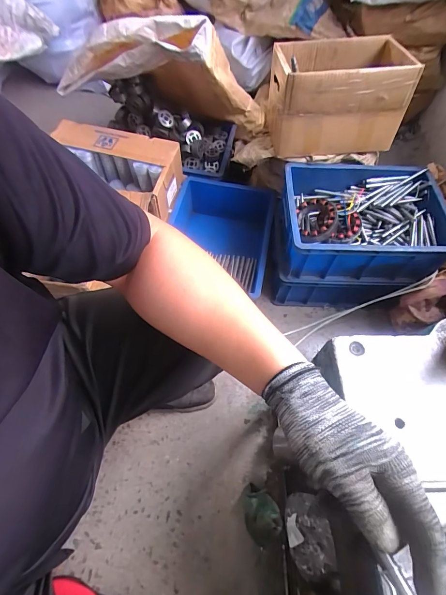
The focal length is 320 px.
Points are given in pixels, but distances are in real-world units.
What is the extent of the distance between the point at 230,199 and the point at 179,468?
77.5 centimetres

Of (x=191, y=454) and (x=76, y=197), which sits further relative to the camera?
(x=191, y=454)

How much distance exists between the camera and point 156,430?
0.795 m

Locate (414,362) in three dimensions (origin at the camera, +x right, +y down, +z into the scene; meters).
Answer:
(0.274, 0.092, 0.461)

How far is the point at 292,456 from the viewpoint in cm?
71.8

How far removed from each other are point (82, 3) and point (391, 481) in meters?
1.750

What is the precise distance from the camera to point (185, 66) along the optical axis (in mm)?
850

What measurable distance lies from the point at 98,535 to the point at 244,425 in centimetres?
39.0

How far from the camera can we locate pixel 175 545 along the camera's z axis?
687 millimetres

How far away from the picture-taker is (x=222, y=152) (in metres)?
1.134

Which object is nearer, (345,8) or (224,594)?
(224,594)

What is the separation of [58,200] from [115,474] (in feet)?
2.293

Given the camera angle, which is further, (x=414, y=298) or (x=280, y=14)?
(x=280, y=14)

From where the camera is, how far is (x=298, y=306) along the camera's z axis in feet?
3.257

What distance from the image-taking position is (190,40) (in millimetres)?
743

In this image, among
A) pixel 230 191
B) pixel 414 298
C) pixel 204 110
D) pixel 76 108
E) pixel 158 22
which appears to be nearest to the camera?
pixel 158 22

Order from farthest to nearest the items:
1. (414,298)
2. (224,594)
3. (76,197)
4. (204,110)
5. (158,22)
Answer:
1. (204,110)
2. (414,298)
3. (158,22)
4. (224,594)
5. (76,197)

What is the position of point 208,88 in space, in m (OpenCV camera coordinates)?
(-0.043, -0.610, 0.939)

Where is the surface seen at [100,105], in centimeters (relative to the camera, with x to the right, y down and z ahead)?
(-56.4, -88.6, 148.7)

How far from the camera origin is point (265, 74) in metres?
1.308

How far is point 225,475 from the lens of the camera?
2.477 ft

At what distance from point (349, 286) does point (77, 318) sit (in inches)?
27.71

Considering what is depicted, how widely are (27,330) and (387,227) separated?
882 millimetres
